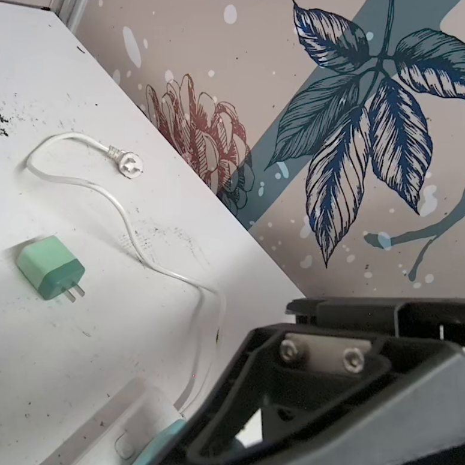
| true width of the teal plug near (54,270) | 0.04 meters |
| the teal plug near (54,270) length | 0.06 meters |
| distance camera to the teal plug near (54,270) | 0.36 meters |
